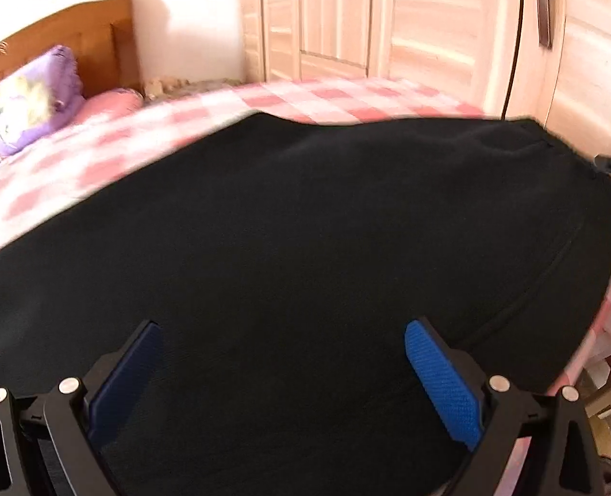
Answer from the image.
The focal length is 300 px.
What's the depth to the pants at pixel (x=286, y=259) (cm)? Answer: 16.2
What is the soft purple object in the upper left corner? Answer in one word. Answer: Pillow
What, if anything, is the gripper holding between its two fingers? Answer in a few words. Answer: Nothing; its fingers are open
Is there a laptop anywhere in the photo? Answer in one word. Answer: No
depth from camera for the bed at pixel (x=334, y=97)
I need it in cm. Answer: 42.8
